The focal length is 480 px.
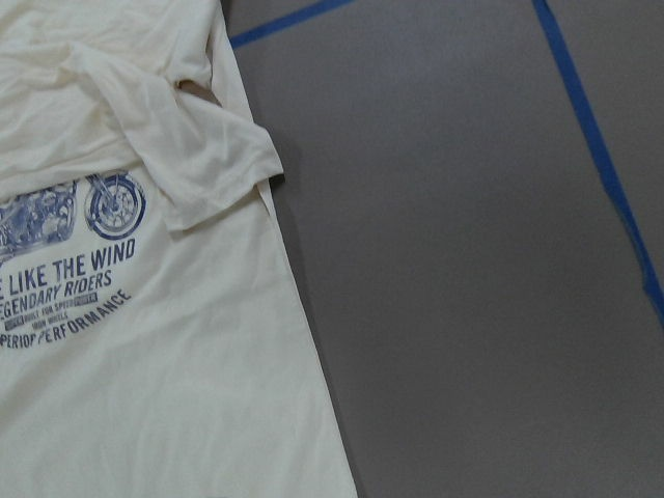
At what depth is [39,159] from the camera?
382mm

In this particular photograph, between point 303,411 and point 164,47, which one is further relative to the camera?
point 164,47

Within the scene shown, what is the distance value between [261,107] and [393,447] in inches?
10.02

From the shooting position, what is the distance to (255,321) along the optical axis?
33.4 centimetres

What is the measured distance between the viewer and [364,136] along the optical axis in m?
0.336

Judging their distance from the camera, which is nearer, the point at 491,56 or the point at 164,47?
the point at 491,56

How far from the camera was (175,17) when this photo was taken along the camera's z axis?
1.247 ft

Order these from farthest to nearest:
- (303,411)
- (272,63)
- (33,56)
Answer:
(33,56), (272,63), (303,411)

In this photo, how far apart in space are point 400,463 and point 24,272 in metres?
0.315

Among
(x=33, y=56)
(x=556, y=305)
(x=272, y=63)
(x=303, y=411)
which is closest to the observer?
(x=556, y=305)

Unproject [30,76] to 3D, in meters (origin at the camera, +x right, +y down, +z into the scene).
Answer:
(-0.251, -0.142, 0.396)

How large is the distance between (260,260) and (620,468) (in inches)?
10.14

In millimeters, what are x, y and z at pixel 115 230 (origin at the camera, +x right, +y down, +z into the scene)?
(-165, -13, 365)

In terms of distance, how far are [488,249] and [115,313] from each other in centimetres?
26.9

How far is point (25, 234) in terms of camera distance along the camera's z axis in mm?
379

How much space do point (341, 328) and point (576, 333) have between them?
5.75 inches

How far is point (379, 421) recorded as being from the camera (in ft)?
1.022

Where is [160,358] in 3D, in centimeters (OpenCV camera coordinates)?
(-12.4, 8.0, 34.5)

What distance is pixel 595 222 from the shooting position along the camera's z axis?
29.8cm

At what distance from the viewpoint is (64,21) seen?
402 mm

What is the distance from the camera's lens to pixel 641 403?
0.282 metres

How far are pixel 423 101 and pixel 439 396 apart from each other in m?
0.197
